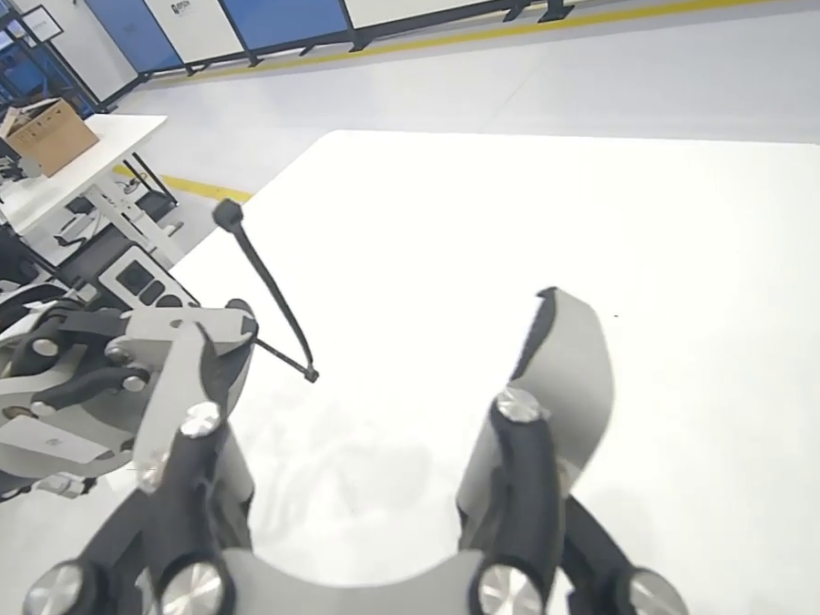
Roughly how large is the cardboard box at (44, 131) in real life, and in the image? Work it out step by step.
Actual size: about 22.6 cm
Edges: (19, 154), (72, 108)
Size in pixels = sqrt((72 - 19)^2 + (154 - 108)^2) = 70 px
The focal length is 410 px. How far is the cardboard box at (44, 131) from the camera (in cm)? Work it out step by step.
Distance = focal length * actual size / size in pixels = 410 * 22.6 / 70 = 132.4 cm
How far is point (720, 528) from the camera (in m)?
0.217
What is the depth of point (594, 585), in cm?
7.5
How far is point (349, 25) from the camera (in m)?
2.783
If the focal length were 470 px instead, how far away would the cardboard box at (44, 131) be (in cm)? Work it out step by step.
Distance = focal length * actual size / size in pixels = 470 * 22.6 / 70 = 151.7 cm
